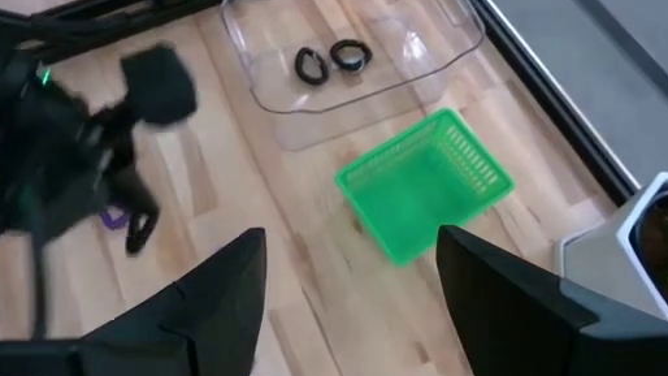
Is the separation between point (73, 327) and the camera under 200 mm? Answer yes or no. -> no
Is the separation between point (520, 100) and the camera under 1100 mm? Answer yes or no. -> yes
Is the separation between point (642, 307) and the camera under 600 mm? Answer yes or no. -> yes
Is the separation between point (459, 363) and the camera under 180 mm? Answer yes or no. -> no
